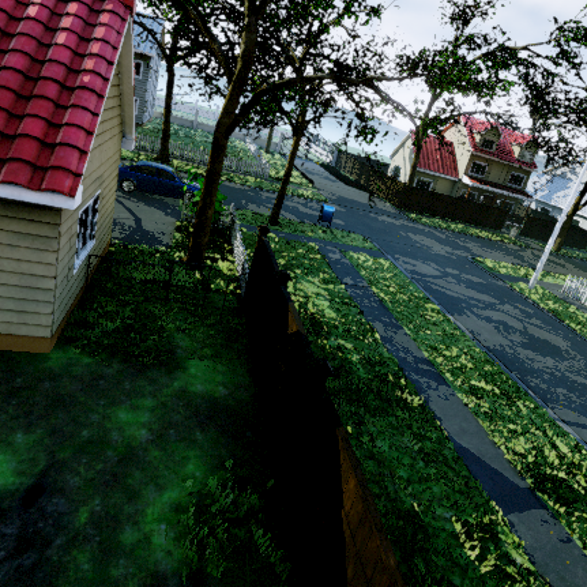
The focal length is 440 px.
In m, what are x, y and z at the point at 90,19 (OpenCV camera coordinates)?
(-3.87, -5.30, 8.52)

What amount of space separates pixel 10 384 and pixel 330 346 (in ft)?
22.3

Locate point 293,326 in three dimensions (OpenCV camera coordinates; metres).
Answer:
(0.03, 0.52, 7.26)

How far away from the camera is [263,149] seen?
173 ft

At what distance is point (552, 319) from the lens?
63.2 ft

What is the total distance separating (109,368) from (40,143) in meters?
4.15

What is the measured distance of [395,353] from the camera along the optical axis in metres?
12.4

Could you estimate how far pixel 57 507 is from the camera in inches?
239

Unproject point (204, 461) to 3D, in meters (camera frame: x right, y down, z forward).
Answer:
(-1.34, 2.60, 7.18)

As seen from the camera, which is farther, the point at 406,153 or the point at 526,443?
the point at 406,153

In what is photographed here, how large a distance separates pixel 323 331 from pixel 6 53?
903cm

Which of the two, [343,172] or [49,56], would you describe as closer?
[49,56]

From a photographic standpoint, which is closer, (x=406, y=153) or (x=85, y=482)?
(x=85, y=482)

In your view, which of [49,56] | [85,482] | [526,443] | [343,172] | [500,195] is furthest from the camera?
[343,172]

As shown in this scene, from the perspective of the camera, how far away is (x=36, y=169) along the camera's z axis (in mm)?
7194

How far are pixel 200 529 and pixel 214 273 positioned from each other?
8.48 m

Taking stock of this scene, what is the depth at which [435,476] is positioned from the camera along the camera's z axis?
8.03 metres

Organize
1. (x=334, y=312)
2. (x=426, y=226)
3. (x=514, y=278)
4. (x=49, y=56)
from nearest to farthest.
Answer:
(x=49, y=56) → (x=334, y=312) → (x=514, y=278) → (x=426, y=226)

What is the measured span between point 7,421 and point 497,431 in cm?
954

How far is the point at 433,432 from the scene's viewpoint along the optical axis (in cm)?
944

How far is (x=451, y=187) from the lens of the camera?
43.6m

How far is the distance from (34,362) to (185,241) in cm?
826

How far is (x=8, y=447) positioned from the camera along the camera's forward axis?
682 centimetres
